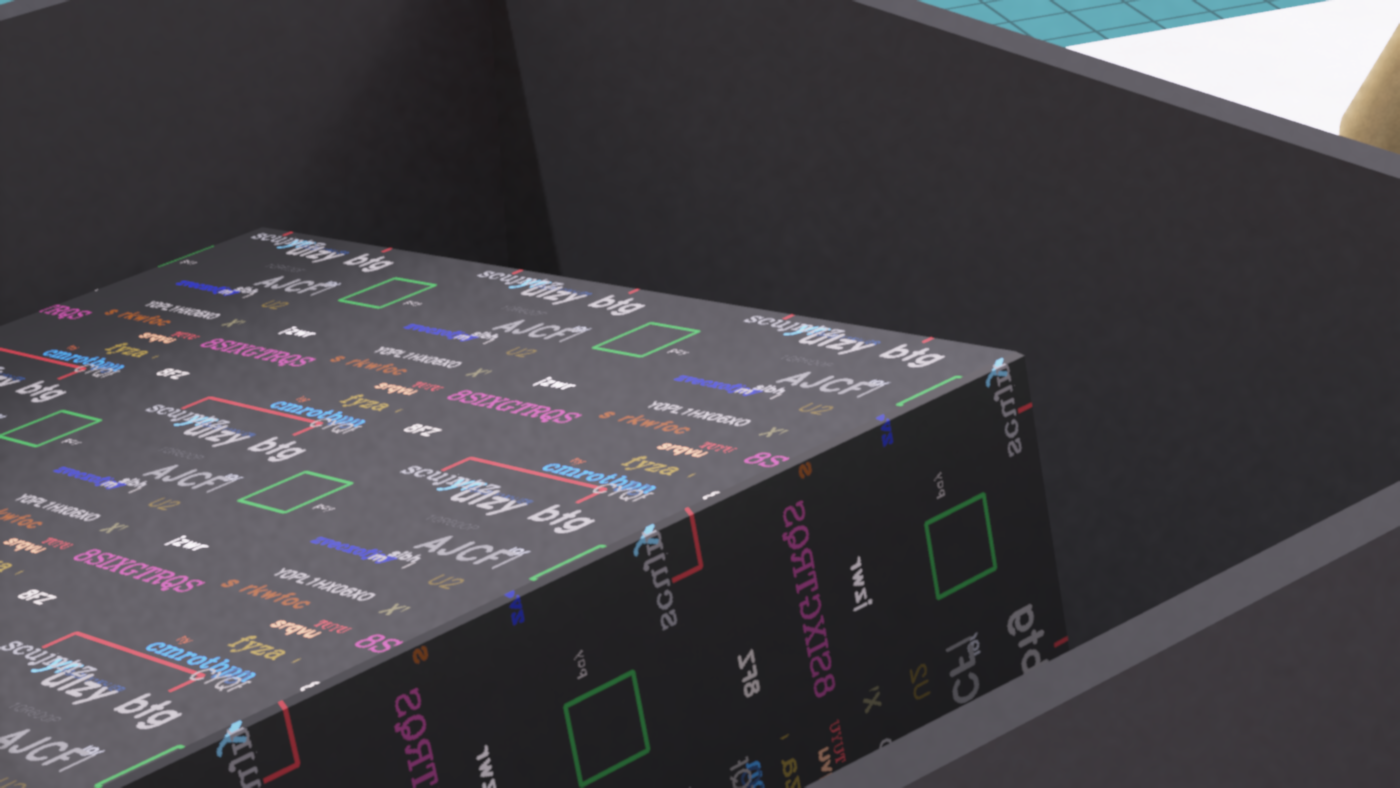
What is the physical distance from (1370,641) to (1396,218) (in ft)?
0.38

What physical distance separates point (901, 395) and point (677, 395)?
35mm

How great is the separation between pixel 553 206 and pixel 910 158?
10.8 cm

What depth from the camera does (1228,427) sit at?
584 millimetres

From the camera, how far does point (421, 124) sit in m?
0.70

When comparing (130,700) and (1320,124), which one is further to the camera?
(1320,124)

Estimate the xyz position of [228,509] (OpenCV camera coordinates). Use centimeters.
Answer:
(-6.6, 1.6, 50.1)

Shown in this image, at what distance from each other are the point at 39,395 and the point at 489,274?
0.08 m

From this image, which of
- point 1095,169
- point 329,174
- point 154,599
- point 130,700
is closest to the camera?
point 130,700

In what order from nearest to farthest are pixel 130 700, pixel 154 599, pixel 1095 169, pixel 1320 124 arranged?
pixel 130 700 < pixel 154 599 < pixel 1095 169 < pixel 1320 124

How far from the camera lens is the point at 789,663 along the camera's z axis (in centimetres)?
48.4

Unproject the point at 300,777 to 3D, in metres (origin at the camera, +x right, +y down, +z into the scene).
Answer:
(-0.048, 0.046, 0.433)

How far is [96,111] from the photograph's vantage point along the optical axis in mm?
649

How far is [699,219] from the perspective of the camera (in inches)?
26.54

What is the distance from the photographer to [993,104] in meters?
0.60

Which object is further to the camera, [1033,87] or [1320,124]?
[1320,124]

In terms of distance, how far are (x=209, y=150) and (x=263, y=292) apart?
0.07m

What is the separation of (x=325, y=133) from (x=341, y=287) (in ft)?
0.31

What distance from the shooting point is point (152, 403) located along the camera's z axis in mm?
555

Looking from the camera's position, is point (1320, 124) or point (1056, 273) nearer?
point (1056, 273)

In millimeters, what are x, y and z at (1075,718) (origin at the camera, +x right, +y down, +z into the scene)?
(43, 37, 408)

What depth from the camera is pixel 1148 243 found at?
1.919 ft

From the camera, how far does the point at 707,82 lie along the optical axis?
659mm
